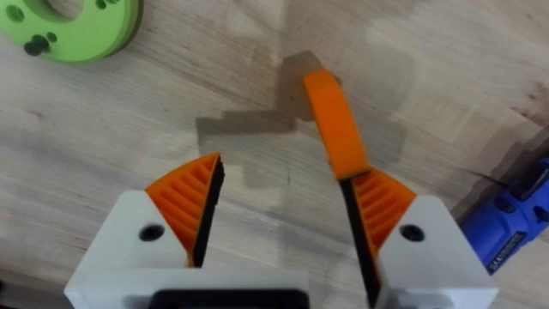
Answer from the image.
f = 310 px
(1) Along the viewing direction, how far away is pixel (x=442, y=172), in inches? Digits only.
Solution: 11.0
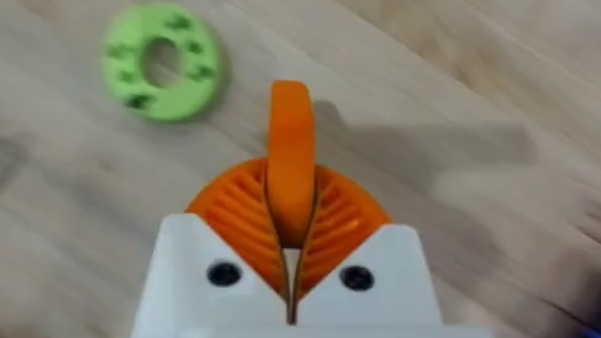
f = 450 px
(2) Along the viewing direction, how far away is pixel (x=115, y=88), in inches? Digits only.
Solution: 13.2
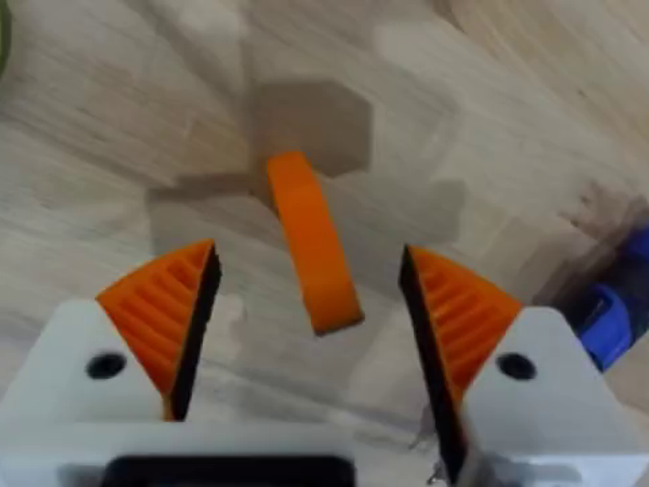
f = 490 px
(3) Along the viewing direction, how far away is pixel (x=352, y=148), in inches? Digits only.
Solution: 9.7
